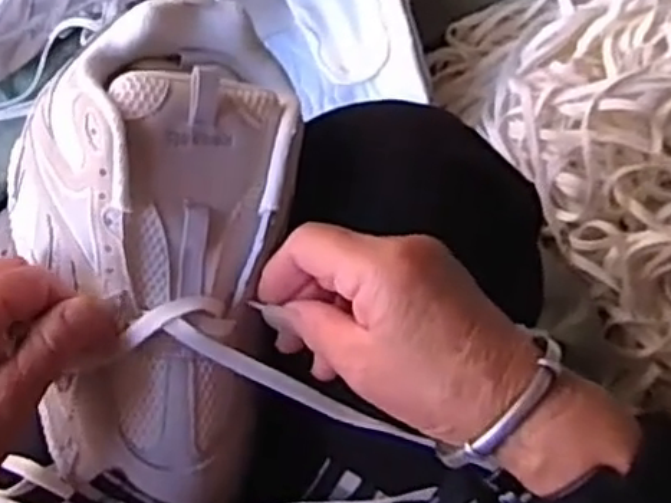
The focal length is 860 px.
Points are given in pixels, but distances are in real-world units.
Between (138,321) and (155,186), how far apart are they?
0.06 meters

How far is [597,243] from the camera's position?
0.77 metres

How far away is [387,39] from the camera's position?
2.565 feet

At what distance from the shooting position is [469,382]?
0.34 m

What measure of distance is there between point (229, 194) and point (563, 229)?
46.6 cm

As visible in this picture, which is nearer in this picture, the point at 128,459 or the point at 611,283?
the point at 128,459

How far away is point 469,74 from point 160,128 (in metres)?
0.51

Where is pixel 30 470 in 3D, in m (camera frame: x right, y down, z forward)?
(-0.150, 0.108, 0.400)

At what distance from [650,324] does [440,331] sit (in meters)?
0.52

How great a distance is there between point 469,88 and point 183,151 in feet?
1.63

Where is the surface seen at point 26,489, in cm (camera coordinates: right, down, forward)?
(-15.2, 11.8, 40.1)

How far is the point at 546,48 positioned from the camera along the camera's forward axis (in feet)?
2.60

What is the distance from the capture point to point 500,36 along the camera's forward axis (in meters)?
0.84

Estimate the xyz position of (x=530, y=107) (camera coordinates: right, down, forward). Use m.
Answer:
(0.153, -0.119, 0.756)

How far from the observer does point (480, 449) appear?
339 millimetres

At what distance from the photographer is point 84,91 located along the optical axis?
35.7 centimetres

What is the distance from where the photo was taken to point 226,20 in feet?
1.31

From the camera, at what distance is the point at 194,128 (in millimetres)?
361

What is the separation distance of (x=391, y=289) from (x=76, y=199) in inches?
5.55
